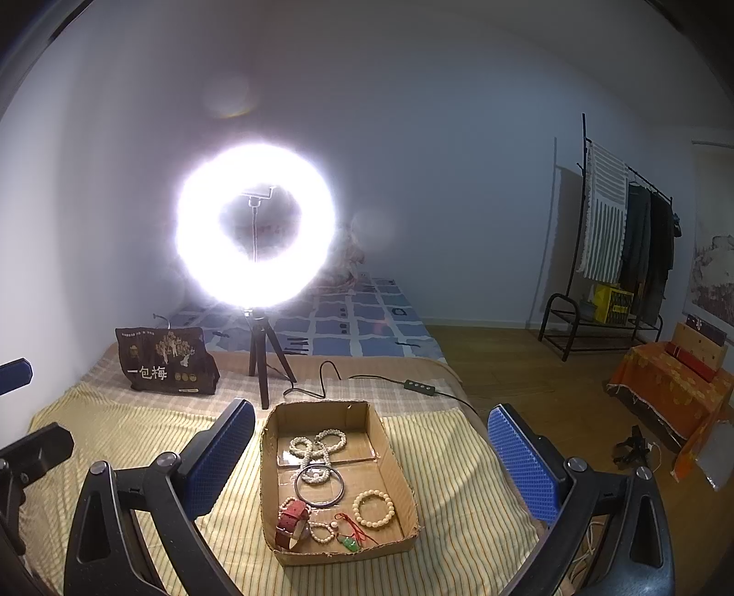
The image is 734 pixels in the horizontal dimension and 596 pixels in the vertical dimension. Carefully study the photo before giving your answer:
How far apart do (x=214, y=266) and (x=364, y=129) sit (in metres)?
1.515

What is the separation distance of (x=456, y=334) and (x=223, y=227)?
166.1cm

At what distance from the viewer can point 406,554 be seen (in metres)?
0.254

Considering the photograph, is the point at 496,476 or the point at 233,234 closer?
the point at 496,476

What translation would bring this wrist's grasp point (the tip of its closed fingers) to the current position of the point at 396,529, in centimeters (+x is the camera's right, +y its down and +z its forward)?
(3.4, 23.5, 16.0)

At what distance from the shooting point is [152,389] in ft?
1.558

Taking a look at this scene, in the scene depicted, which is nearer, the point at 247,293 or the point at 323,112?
the point at 247,293

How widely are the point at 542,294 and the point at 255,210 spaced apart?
7.170 feet

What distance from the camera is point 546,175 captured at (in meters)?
1.610

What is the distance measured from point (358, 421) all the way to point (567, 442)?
0.958 m

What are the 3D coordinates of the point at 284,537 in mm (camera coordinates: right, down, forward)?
(-92, 236, 228)

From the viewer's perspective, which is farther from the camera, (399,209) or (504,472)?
(399,209)

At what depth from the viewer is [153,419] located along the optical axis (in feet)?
1.325

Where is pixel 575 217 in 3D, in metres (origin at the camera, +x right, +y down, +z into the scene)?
(1.671, -0.825, 1.725)

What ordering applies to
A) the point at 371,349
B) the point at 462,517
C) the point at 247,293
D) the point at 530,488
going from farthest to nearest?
1. the point at 371,349
2. the point at 247,293
3. the point at 462,517
4. the point at 530,488

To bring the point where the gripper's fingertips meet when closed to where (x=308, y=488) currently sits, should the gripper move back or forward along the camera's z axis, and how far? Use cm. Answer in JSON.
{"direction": "forward", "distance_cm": 21.7}

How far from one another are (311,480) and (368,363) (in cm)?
39.1

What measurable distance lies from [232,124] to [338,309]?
1240 millimetres

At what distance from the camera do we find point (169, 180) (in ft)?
2.563

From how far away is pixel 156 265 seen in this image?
0.808 metres

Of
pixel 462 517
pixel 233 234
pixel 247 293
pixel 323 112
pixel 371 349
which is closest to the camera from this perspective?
pixel 462 517

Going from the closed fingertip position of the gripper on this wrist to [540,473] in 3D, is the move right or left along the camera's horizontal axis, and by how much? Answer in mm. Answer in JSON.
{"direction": "right", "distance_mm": 51}

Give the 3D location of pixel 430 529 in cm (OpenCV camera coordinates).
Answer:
(8.1, 28.0, 29.3)

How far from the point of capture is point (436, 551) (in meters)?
0.259

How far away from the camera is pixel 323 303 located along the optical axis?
118.9cm

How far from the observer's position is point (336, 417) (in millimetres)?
462

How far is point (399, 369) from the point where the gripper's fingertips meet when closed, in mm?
584
